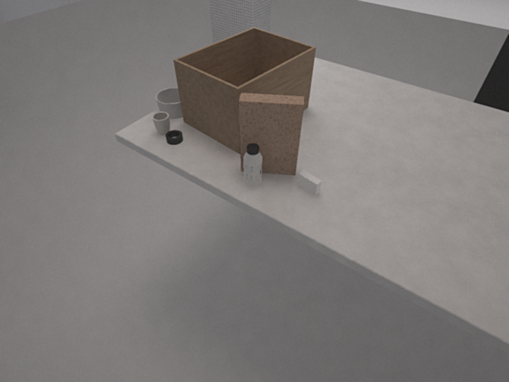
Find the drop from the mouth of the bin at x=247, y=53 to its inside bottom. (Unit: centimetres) 19.0
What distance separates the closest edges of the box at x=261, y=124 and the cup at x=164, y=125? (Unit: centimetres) 25.4
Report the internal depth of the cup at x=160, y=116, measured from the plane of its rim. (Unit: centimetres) 5.0
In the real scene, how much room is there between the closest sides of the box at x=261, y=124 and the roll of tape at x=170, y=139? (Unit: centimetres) 19.9
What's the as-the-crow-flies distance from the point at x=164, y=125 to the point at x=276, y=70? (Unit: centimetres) 35.2
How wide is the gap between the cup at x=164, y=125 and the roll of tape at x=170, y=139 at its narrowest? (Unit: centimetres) 1.1
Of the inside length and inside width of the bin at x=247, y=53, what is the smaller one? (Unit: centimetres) 22.5
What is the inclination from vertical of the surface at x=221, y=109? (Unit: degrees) 0
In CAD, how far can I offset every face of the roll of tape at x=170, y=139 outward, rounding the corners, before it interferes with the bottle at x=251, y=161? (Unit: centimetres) 23.6
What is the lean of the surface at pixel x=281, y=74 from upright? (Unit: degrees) 0
